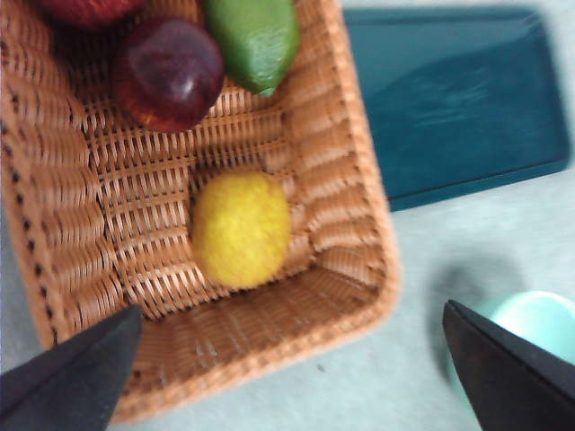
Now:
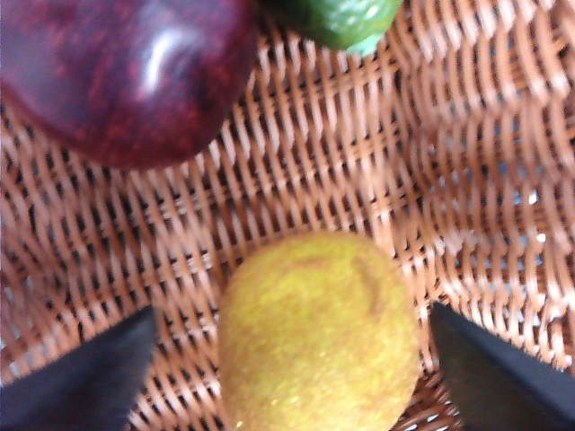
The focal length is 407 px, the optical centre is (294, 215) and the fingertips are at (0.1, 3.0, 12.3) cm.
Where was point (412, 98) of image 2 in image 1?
[290, 125]
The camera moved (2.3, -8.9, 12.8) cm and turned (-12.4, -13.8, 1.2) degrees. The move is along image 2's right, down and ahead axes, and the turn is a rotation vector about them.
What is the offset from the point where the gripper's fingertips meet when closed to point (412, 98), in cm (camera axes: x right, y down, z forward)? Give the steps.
Same point in image 1: (290, 125)
Lens distortion: small
Corrected for the turn = (290, 125) rotated by (12.4, 13.8, -1.2) degrees = (391, 21)
Shift in y = 21 - 98 = -77 px
Pixels from centre = 21 - 215 = -194 px
Depth = (focal length * move down - pixels from centre * move ahead) / shift = (407 * (-8.9) - (-194) * 12.8) / (-77) = (-3622.3 - (-2483.2)) / (-77) = -1139.1 / (-77) = 14.8 cm
Right of the camera = (x - centre x) * depth / focal length = (412 - 294) * 14.8 / 407 = 4.3 cm
Down from the camera = (y - centre y) * depth / focal length = (98 - 215) * 14.8 / 407 = -4.3 cm
From the fingertips = (right, down, depth) - fingertips = (4.3, -4.3, 14.8) - (0.1, 3.0, 12.3) = (4.2, -7.3, 2.5) cm
Between the fingers? no
